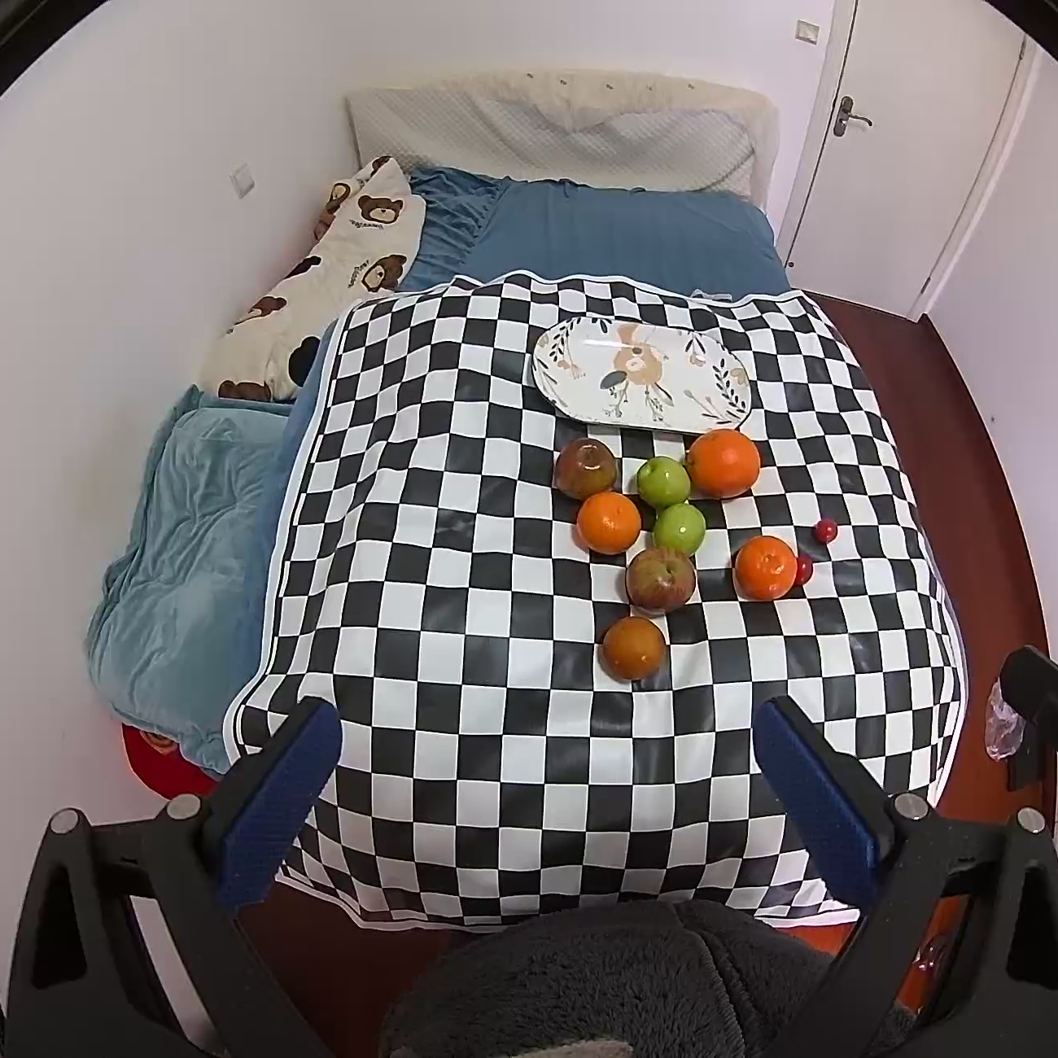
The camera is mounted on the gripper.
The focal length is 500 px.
For a person standing where the camera is and facing the same way, which hand, right or left, is farther from the cream bear-patterned pillow at pixel (348, 244)?
A. right B. left
Answer: A.
If you need the shorter item, which of the fruits at pixel (662, 579) or the flowered plate at pixel (568, 378) should you not choose?
A. the flowered plate B. the fruits
Answer: A.
If you rescaled a life-size picture of the fruits at pixel (662, 579) to the real size of the flowered plate at pixel (568, 378), would it get smaller?
A. yes B. no
Answer: B.
